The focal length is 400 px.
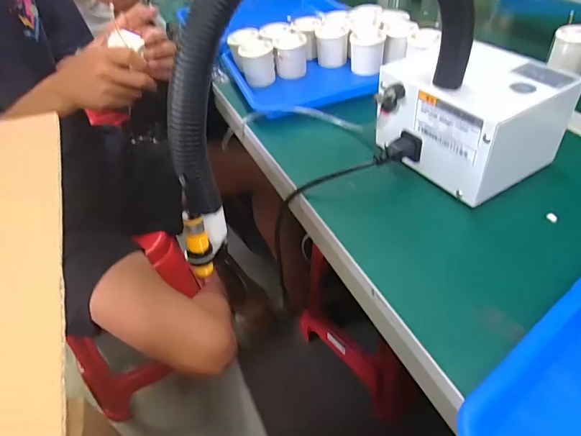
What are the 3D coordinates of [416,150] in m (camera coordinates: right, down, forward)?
(0.142, -0.077, 0.457)

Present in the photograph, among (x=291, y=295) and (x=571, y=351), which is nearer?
(x=571, y=351)

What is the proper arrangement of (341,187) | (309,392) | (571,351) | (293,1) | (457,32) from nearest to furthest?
(571,351)
(457,32)
(341,187)
(293,1)
(309,392)

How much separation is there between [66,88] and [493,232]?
585 mm

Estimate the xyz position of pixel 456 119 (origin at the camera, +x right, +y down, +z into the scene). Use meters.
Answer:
(0.161, -0.096, 0.392)

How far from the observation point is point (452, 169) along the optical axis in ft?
1.40

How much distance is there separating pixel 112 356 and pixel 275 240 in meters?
0.51

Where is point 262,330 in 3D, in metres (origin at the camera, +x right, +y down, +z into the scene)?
(-0.081, 0.328, 1.180)

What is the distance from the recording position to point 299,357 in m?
1.14

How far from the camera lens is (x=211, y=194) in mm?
344

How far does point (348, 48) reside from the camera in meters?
0.68

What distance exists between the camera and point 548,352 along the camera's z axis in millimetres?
286

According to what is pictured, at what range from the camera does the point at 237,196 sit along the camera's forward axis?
1048mm

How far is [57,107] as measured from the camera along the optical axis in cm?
57.2

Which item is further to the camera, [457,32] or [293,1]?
[293,1]

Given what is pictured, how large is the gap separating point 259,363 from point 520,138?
0.99 m

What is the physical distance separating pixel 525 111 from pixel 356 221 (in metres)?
0.21

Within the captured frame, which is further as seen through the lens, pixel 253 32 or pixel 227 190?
pixel 227 190

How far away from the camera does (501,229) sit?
1.363 feet

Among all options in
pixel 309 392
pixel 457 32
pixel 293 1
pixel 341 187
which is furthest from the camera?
pixel 309 392

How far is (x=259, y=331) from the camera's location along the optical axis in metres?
1.18

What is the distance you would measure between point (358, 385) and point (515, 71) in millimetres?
823

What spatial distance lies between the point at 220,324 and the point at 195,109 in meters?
0.48
